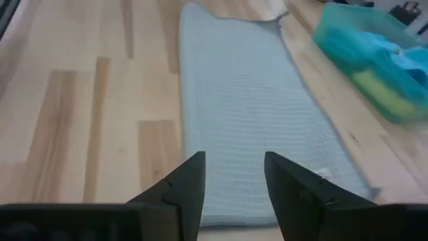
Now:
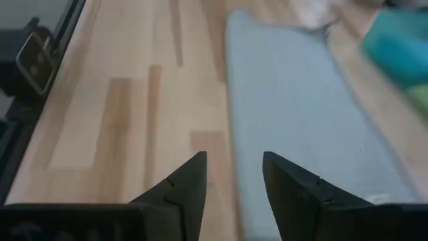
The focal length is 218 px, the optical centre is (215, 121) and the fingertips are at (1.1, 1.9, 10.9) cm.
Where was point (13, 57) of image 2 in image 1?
out of view
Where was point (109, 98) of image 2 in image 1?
[49, 91]
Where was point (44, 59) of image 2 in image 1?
out of view
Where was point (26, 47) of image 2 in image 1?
out of view
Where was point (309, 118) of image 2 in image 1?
[261, 105]
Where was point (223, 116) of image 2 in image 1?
[175, 105]
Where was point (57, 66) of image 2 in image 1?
out of view
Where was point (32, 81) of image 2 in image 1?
out of view
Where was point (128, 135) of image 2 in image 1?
[69, 127]
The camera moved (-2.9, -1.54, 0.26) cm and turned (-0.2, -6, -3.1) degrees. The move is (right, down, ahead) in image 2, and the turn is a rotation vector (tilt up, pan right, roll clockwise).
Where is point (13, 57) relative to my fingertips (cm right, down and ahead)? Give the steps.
Same point in image 1: out of view, so can't triangulate
Estimated depth ≈ 17.5 cm
Right of the camera ≈ -16.4 cm
Down from the camera ≈ -5.2 cm
Offset = (right, down, depth) - fingertips = (-16.4, -5.2, 17.5) - (1.1, 1.9, 10.9) = (-17.5, -7.1, 6.6) cm
If I closed now, would that point be between the fingertips? no
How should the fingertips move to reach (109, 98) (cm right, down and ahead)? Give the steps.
Same point in image 1: (49, 91)
Lens distortion: small
Corrected for the turn = (49, 91) rotated by (0.2, 6, 3.1) degrees = (84, 85)
Parallax in x = 84 - 109 = -25 px
Pixels from centre = 84 - 215 = -131 px
Depth = (focal length × move right - pixels from centre × move ahead) / parallax = (218 × (-2.9) - (-131) × 0.26) / (-25) = (-632.2 - (-34.06)) / (-25) = -598.14 / (-25) = 23.9 cm
Right of the camera = (x - centre x) × depth / focal length = (109 - 215) × 23.9 / 218 = -11.6 cm
Down from the camera = (y - centre y) × depth / focal length = (98 - 121) × 23.9 / 218 = -2.5 cm
Offset = (right, down, depth) - fingertips = (-11.6, -2.5, 23.9) - (1.1, 1.9, 10.9) = (-12.7, -4.4, 13.0) cm
If I closed now, would that point be between the fingertips? no
